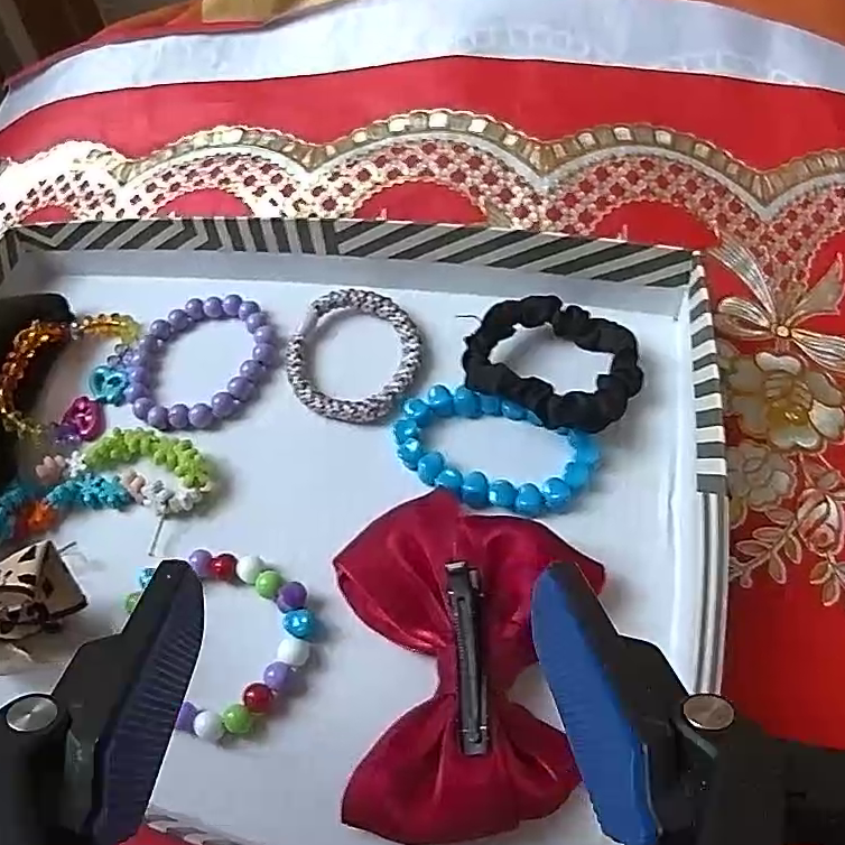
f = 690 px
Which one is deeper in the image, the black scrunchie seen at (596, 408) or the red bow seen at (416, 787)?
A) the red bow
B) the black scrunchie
B
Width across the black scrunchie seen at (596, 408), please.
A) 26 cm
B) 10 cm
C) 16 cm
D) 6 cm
D
